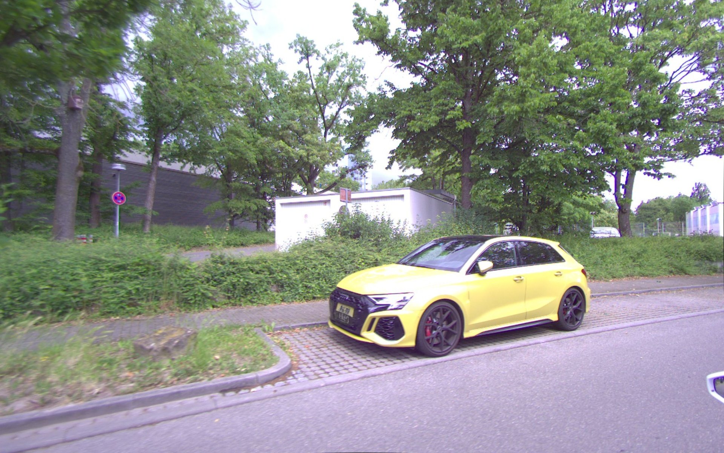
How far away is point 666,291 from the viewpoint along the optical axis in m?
9.29

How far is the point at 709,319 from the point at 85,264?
1092cm

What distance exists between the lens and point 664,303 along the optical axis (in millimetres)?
7676

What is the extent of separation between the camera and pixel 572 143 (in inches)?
431

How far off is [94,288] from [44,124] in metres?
14.7

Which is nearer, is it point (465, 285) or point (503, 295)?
point (465, 285)

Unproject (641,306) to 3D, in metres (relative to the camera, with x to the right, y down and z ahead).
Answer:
(5.55, 1.48, 7.43)

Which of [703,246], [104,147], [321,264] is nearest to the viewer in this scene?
[321,264]

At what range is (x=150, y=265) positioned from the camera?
6.89 m

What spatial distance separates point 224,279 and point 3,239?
154 inches

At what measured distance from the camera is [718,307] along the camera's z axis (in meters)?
7.49

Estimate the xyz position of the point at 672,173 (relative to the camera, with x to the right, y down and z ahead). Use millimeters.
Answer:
(11121, -1938, 13400)

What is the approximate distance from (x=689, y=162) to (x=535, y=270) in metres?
13.6

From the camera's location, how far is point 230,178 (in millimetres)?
28325

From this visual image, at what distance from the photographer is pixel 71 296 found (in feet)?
19.3

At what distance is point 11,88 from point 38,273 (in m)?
3.52

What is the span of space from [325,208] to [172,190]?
20.3 meters

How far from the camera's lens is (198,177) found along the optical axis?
92.2ft

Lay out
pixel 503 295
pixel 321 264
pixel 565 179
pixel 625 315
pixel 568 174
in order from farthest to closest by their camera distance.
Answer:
1. pixel 565 179
2. pixel 568 174
3. pixel 321 264
4. pixel 625 315
5. pixel 503 295

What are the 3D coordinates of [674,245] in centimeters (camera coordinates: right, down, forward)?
(1266, 64, 1519)

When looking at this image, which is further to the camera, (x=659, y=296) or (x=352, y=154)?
(x=352, y=154)

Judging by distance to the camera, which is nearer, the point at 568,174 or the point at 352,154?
the point at 568,174

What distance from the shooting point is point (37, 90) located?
13.2 ft
